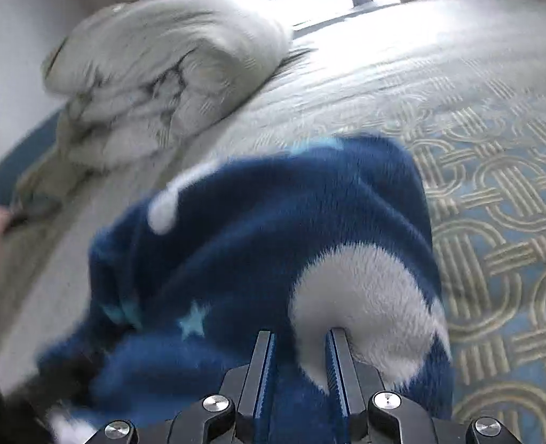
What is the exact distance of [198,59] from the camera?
575 millimetres

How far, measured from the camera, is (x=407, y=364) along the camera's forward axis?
10.0 centimetres

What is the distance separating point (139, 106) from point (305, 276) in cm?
72.5

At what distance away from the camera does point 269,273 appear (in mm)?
137

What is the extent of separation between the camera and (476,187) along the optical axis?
0.214 meters

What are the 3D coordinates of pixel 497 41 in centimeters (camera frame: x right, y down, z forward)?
(37.0, -32.5, 40.5)

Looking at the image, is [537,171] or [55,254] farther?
[55,254]

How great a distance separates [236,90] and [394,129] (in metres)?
0.417

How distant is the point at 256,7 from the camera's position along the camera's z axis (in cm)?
75.0

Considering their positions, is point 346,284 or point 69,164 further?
point 69,164

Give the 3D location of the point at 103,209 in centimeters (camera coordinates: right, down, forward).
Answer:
(-35.0, -3.2, 61.8)

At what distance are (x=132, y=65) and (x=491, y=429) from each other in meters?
0.770

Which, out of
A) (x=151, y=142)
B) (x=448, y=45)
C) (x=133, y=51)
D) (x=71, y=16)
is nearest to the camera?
(x=448, y=45)

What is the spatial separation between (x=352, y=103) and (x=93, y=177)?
2.715ft

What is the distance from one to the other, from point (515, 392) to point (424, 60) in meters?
0.499

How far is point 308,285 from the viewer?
0.125m

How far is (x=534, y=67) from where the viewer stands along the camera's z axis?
0.309 meters

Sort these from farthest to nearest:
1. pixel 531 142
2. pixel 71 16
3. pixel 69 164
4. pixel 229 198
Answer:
pixel 71 16 > pixel 69 164 > pixel 531 142 > pixel 229 198

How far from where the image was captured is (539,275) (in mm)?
139

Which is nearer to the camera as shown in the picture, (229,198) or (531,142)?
(229,198)

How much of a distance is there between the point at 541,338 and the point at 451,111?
10.62 inches

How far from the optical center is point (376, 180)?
0.512 feet

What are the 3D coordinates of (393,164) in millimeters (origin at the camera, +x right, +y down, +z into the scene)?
(62, -31, 164)
